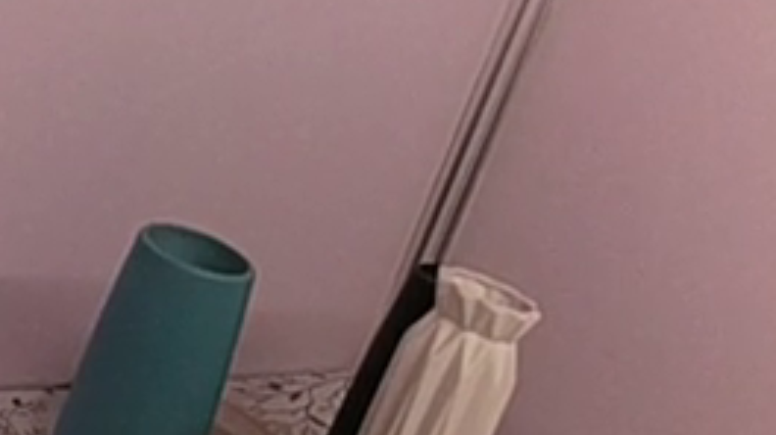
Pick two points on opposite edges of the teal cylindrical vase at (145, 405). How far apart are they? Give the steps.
Real size ≈ 8.3 cm
Endpoints: (74, 380), (210, 429)
Size in the image = √((210 - 74)² + (429 - 380)²) = 145 px
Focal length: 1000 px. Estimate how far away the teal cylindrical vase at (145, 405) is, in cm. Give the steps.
Distance = focal length × real size / size in the image = 1000 × 8.3 / 145 = 57.2 cm
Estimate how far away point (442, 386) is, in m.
0.614
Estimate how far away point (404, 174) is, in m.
1.008
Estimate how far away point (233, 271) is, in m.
0.580
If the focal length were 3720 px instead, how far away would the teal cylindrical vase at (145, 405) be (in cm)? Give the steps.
Distance = focal length × real size / size in the image = 3720 × 8.3 / 145 = 212.9 cm
